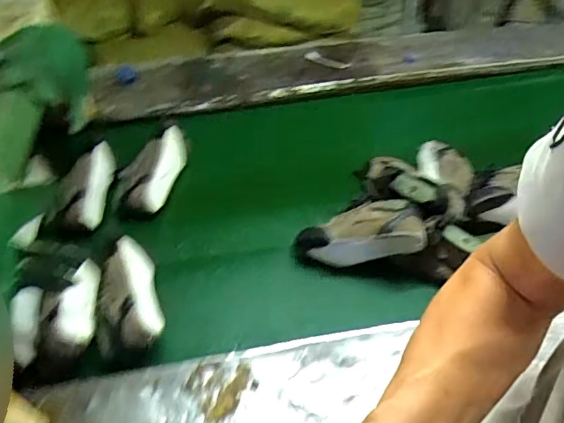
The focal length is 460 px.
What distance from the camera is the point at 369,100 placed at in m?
1.256

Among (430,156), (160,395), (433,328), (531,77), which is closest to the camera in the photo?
(433,328)

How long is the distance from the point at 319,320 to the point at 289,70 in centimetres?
79.9

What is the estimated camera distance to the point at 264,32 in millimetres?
1933

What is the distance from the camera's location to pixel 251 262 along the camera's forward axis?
1.000 metres

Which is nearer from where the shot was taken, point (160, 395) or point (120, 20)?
point (160, 395)

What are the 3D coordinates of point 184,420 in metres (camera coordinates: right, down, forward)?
(-0.159, 0.342, 0.760)

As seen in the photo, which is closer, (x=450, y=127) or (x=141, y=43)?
(x=450, y=127)

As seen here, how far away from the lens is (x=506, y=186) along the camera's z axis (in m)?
1.024

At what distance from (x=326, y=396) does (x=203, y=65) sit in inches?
39.41

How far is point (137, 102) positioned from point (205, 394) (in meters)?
0.954

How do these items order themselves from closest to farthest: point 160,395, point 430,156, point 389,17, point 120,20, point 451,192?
point 160,395, point 451,192, point 430,156, point 120,20, point 389,17

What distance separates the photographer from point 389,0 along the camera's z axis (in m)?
2.081

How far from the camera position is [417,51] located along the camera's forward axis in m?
1.423

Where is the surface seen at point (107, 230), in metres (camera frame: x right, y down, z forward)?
(-0.404, 0.045, 1.074)

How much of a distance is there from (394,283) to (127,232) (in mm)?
608

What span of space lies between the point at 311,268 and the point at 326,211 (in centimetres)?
16.0

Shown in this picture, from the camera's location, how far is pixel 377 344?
82.7cm

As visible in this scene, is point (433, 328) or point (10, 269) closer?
point (433, 328)

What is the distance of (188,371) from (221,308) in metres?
0.182

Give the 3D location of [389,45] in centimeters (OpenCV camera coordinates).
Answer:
(33.9, -52.2, 146.0)

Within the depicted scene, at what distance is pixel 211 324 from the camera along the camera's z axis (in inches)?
38.60

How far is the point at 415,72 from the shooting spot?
53.92 inches
